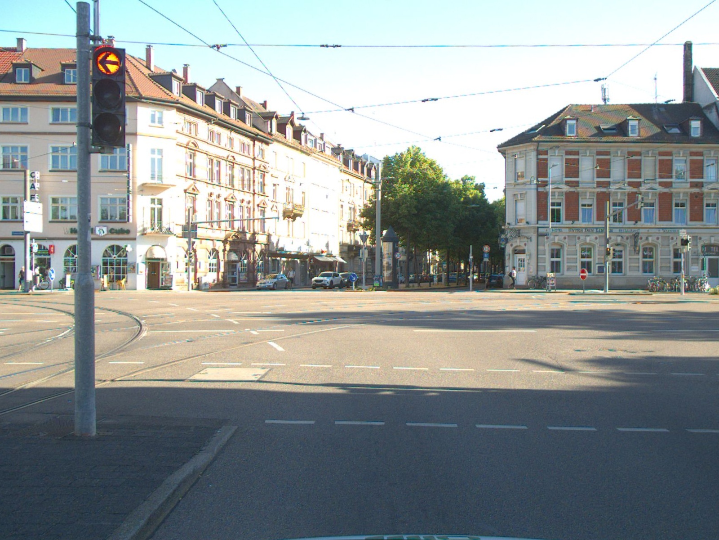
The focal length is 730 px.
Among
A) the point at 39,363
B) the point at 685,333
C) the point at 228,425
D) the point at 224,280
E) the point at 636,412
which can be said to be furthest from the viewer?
the point at 224,280

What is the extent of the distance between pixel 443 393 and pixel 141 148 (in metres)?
53.3

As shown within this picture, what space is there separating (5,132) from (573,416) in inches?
2356

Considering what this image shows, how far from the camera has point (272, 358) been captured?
1141 centimetres

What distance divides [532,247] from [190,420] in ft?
174

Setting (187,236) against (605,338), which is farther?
(187,236)

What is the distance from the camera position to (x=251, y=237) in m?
73.3

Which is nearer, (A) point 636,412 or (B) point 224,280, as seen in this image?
(A) point 636,412

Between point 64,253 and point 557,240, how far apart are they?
128 feet

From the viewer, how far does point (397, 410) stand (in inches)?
299

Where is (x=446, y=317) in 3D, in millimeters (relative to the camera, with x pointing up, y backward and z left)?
(-1287, -20627, -2498)

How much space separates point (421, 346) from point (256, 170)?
2455 inches

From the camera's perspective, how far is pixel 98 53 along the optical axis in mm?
6086

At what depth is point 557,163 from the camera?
57.5 m

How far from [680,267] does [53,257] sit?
4987 cm

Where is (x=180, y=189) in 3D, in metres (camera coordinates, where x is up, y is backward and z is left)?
(6.29, -60.36, 14.71)

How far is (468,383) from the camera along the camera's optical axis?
9.39 metres

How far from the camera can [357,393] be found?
8.54 metres

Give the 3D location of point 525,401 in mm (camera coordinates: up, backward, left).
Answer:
(-1421, -8219, -1899)

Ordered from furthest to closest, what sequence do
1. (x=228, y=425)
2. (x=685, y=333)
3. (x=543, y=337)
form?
(x=685, y=333) > (x=543, y=337) > (x=228, y=425)

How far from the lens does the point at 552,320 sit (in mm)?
19713

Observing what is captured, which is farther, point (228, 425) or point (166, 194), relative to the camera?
point (166, 194)

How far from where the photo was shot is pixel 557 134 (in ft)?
190
